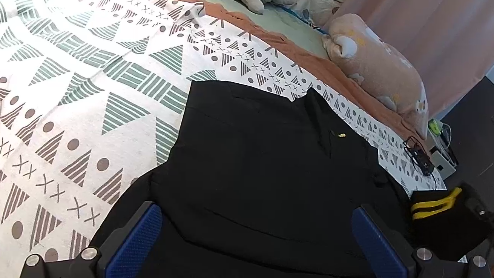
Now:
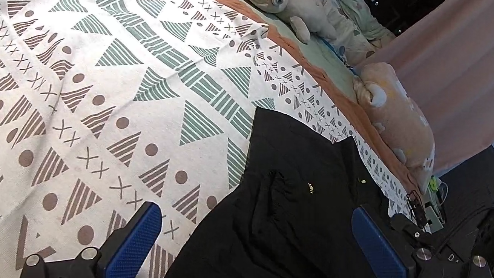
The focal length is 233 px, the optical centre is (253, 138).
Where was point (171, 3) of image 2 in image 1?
[101, 10]
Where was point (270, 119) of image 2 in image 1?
[206, 89]
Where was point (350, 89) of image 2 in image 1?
[318, 47]
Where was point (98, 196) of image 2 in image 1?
[27, 195]
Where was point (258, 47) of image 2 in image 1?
[197, 26]
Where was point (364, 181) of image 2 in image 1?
[343, 135]
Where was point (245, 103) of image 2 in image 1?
[178, 80]
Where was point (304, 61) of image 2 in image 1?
[257, 29]
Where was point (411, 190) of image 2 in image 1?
[408, 137]
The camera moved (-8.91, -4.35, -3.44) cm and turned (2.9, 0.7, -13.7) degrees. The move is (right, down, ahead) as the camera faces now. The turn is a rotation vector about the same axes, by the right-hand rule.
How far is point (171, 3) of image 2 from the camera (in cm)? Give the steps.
Same point in image 1: (101, 10)
Lens distortion: too large to triangulate
Estimated depth ≈ 40.9 cm
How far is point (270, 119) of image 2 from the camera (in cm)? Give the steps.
Same point in image 1: (206, 89)
Lens distortion: small
Corrected for the turn = (206, 89) rotated by (-2.9, -0.7, 13.7) degrees = (215, 91)
Shift in x = 215 - 270 = -55 px
Pixels from centre = 215 - 253 = -38 px
Depth = (focal length · move right - pixels from centre · move ahead) / shift = (233 · (-8.91) - (-38) · (-3.44)) / (-55) = (-2076.03 - 130.72) / (-55) = -2206.75 / (-55) = 40.1 cm
